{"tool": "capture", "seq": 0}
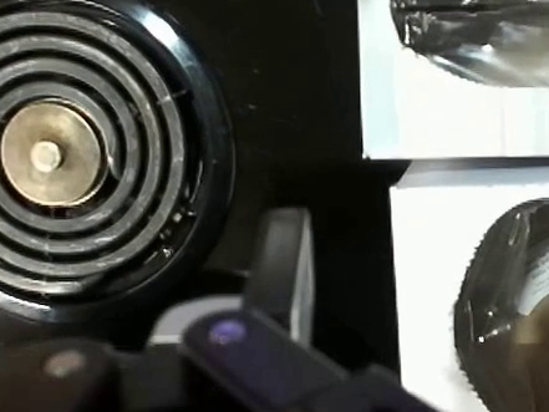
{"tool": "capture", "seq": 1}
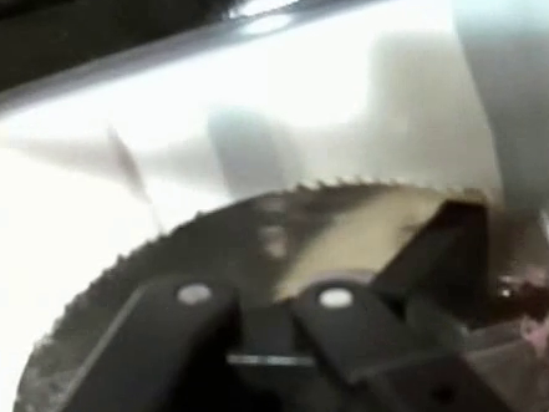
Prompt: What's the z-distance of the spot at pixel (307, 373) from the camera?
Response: 4.6 in.

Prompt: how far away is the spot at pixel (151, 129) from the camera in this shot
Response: 7.0 in.

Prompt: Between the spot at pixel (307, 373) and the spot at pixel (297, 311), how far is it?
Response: 0.4 in.

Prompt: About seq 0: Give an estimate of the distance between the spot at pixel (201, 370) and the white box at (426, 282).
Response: 9.0 in.

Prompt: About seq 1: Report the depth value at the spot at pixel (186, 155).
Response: 7.0 in.

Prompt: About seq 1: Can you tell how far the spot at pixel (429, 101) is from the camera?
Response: 6.7 in.

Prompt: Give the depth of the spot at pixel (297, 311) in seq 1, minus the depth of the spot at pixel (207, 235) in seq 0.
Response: -14.3 in.

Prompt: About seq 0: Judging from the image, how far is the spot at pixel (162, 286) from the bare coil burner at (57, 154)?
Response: 3.5 in.

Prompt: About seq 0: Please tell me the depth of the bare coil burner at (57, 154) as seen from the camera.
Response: 19.1 in.

